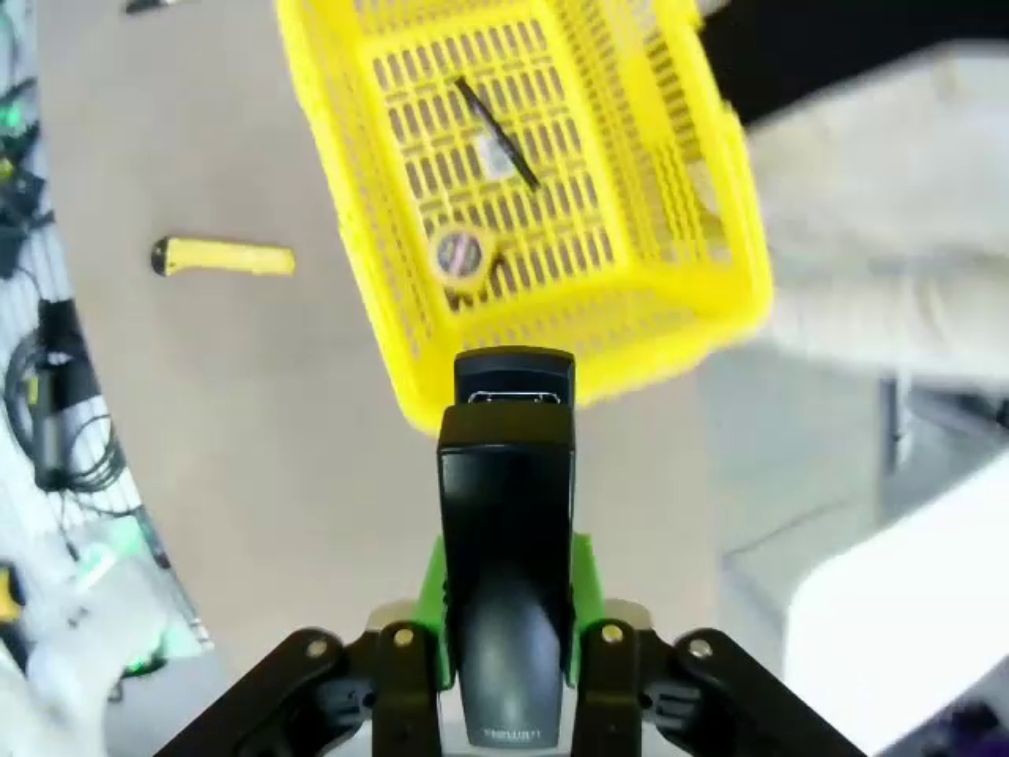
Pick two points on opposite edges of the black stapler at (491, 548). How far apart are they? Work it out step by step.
True size ≈ 2.8 cm
Edges: (445, 548), (571, 548)
Apparent size = 571 - 445 = 126 px
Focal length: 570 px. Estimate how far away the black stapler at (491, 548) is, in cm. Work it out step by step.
Depth = focal length × true size / apparent size = 570 × 2.8 / 126 = 12.7 cm
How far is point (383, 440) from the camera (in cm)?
53.9
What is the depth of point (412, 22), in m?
0.431
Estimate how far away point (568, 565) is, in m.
0.124
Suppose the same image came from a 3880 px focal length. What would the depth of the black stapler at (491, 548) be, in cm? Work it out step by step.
Depth = focal length × true size / apparent size = 3880 × 2.8 / 126 = 86.2 cm
